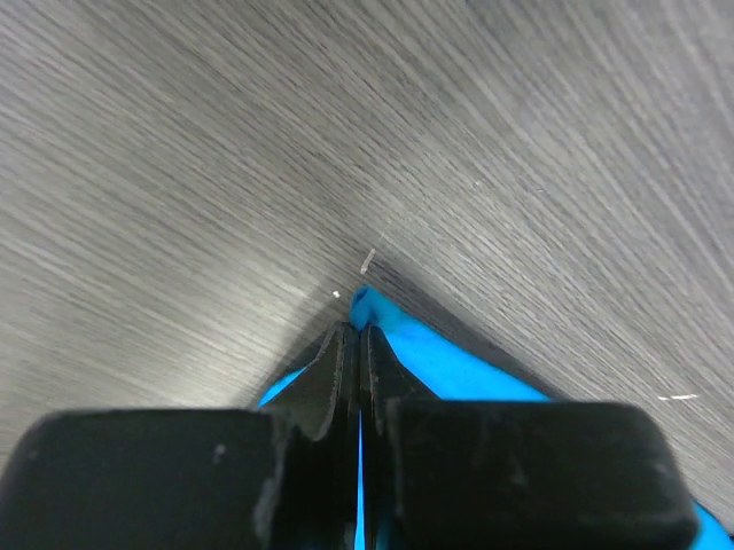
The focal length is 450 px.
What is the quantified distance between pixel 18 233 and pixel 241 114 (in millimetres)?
81

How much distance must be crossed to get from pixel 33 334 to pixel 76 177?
68 mm

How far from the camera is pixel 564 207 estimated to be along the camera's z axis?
156 mm

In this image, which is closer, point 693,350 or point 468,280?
point 468,280

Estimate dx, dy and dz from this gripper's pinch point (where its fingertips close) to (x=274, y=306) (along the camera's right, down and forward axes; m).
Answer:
(-0.031, -0.008, 0.017)

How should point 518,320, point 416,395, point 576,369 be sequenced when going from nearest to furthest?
point 416,395, point 518,320, point 576,369

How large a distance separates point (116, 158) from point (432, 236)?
0.101 m

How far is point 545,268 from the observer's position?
17.0 centimetres

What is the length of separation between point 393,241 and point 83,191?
9.8cm

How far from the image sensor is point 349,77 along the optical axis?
0.407 ft

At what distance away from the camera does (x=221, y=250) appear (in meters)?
0.150

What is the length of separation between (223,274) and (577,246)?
12.9cm

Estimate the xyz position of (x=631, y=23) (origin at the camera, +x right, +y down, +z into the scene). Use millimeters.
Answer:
(73, -71, 124)

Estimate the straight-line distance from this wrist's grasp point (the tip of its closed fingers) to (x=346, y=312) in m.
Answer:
0.024

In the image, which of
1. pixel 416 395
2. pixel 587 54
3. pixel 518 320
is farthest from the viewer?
pixel 518 320

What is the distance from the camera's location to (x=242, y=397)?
19.2 cm

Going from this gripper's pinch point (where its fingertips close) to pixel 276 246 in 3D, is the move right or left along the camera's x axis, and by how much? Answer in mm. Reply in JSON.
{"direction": "left", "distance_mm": 27}

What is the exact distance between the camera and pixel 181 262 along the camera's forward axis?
15.1 centimetres

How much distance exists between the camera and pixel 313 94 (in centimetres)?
12.5

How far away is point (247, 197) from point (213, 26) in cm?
4.7

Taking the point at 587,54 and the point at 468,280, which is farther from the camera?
the point at 468,280

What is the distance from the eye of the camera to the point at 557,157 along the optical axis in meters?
0.145

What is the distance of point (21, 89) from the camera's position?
0.382 ft

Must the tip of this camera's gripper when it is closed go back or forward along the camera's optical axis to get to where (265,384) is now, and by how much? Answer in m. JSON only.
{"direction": "forward", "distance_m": 0.040}

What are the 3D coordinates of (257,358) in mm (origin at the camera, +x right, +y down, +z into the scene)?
(-44, 32, 180)

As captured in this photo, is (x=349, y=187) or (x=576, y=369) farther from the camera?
(x=576, y=369)

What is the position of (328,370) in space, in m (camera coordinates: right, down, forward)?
(-0.009, 0.020, 0.098)
